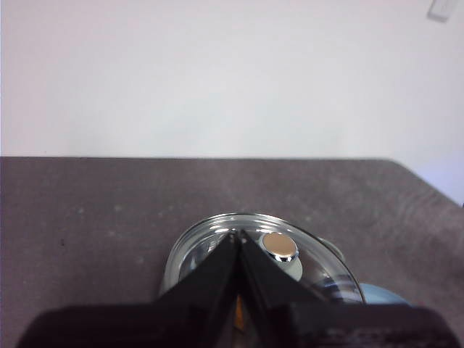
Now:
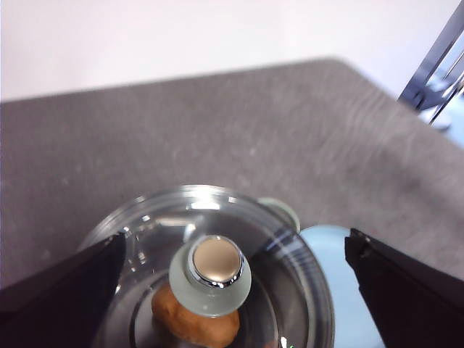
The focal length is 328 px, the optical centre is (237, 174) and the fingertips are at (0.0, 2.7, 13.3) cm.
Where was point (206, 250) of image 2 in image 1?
[272, 238]
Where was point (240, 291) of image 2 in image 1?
[295, 271]
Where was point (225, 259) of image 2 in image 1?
[286, 246]
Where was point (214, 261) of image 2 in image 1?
[277, 246]
